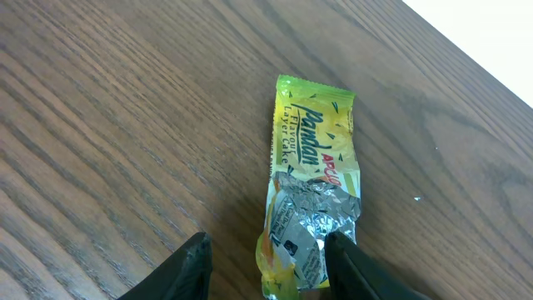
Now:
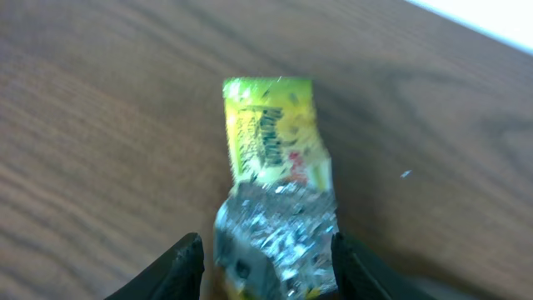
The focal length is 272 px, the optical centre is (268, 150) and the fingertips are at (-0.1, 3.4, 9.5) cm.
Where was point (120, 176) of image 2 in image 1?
[167, 138]
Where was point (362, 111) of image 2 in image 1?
[390, 134]
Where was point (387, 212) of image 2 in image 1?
[395, 228]
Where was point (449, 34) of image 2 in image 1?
[479, 81]
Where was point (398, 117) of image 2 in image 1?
[419, 147]
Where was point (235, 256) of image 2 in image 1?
[284, 237]
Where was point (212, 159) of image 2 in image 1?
[253, 143]
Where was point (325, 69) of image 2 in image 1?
[367, 87]
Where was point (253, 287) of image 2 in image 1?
[297, 264]
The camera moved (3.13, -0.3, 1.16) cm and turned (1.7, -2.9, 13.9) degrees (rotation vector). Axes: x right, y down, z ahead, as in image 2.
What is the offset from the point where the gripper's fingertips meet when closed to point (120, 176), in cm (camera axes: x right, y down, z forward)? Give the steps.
In image 1: (167, 138)
Lens distortion: small
With the camera's turn undone = (167, 138) rotated by (-1.7, 2.9, -13.9) degrees = (183, 169)
Shift in x = 183 − 120 = 63 px
Pixels from centre = 183 − 268 = -85 px
Depth = (focal length × move right − pixels from centre × move ahead) ÷ shift = (272 × 3.13 − (-85) × 1.16) ÷ 63 = (851.36 − (-98.6)) ÷ 63 = 949.96 ÷ 63 = 15.1 cm
Right of the camera = (x − centre x) × depth ÷ focal length = (120 − 268) × 15.1 ÷ 272 = -8.2 cm
Down from the camera = (y − centre y) × depth ÷ focal length = (176 − 150) × 15.1 ÷ 272 = 1.4 cm
Offset = (right, down, depth) − fingertips = (-8.2, 1.4, 15.1) − (-0.1, 3.4, 9.5) = (-8.1, -2.0, 5.6) cm
Between the fingers? no
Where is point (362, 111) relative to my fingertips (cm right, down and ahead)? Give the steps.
In image 1: (390, 134)
Lens distortion: small
With the camera's turn undone = (390, 134) rotated by (-1.7, 2.9, -13.9) degrees = (400, 111)
Shift in x = 400 − 362 = 38 px
Pixels from centre = 400 − 268 = 132 px
Depth = (focal length × move right − pixels from centre × move ahead) ÷ shift = (272 × 3.13 − 132 × 1.16) ÷ 38 = (851.36 − 153.12) ÷ 38 = 698.24 ÷ 38 = 18.4 cm
Right of the camera = (x − centre x) × depth ÷ focal length = (362 − 268) × 18.4 ÷ 272 = 6.4 cm
Down from the camera = (y − centre y) × depth ÷ focal length = (111 − 150) × 18.4 ÷ 272 = -2.6 cm
Offset = (right, down, depth) − fingertips = (6.4, -2.6, 18.4) − (-0.1, 3.4, 9.5) = (6.5, -6.0, 8.9) cm
Between the fingers? no
